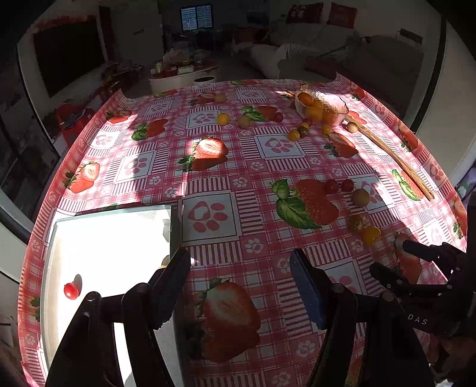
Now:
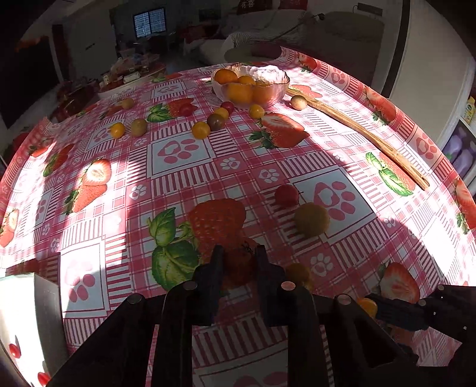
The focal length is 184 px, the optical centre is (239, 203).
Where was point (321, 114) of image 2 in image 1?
[366, 138]
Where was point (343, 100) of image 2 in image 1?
[381, 128]
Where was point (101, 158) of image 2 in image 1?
[212, 137]
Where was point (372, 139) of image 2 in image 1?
[398, 160]
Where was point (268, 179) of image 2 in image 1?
[337, 174]
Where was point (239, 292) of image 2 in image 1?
[326, 227]
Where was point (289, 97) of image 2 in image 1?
[346, 122]
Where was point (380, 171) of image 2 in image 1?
[400, 182]
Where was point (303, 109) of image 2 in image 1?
[354, 133]
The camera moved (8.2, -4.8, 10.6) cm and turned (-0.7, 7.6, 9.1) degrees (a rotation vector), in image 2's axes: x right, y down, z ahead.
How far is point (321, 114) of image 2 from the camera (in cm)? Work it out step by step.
Same point in image 1: (366, 138)
Lens distortion: too large to triangulate
Estimated depth: about 25.3 cm
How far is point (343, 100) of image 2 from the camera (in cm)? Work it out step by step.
Same point in image 1: (381, 128)
Lens distortion: too large to triangulate
Estimated depth: about 28.7 cm
